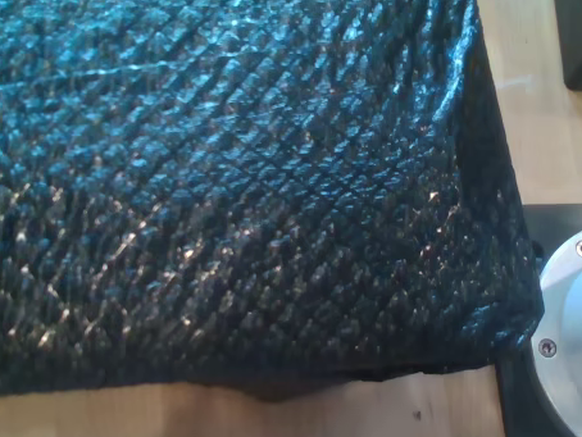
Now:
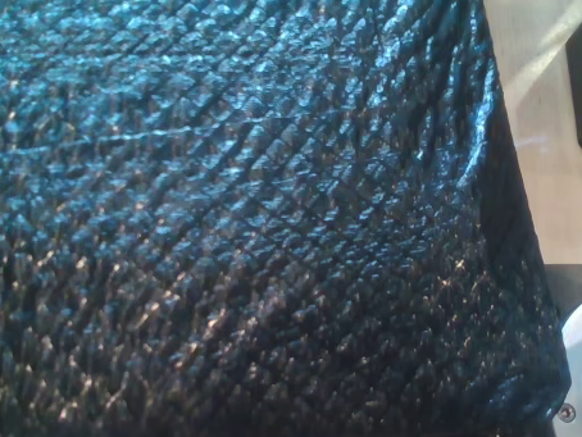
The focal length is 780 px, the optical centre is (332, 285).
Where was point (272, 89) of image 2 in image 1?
[247, 23]
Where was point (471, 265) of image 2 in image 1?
[445, 197]
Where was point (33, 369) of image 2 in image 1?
[13, 298]
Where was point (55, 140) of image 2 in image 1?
[32, 75]
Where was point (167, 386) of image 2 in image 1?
[144, 313]
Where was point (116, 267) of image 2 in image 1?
[92, 199]
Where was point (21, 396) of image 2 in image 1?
[1, 323]
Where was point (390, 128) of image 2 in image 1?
[366, 62]
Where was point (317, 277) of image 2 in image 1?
[292, 208]
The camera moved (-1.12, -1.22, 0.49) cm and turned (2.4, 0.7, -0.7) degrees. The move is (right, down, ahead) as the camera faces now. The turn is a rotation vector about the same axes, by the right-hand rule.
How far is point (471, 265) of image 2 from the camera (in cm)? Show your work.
In image 1: (445, 197)
Lens distortion: small
Corrected for the turn = (445, 197) rotated by (-2.4, -0.7, 0.7) degrees = (436, 231)
Parallax in x = 436 - 471 = -35 px
Pixels from centre = 436 - 332 = 104 px
Depth = (focal length * move right - pixels from centre * move ahead) / parallax = (780 * (-1.12) - 104 * 0.49) / (-35) = (-873.6 - 50.96) / (-35) = -924.56 / (-35) = 26.4 cm
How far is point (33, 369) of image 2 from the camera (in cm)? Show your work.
In image 1: (13, 298)
Lens distortion: small
Corrected for the turn = (13, 298) rotated by (-2.4, -0.7, 0.7) degrees = (1, 327)
Parallax in y = 327 - 369 = -42 px
Pixels from centre = 327 - 285 = 42 px
Depth = (focal length * move down - pixels from centre * move ahead) / parallax = (780 * (-1.22) - 42 * 0.49) / (-42) = (-951.6 - 20.58) / (-42) = -972.18 / (-42) = 23.1 cm
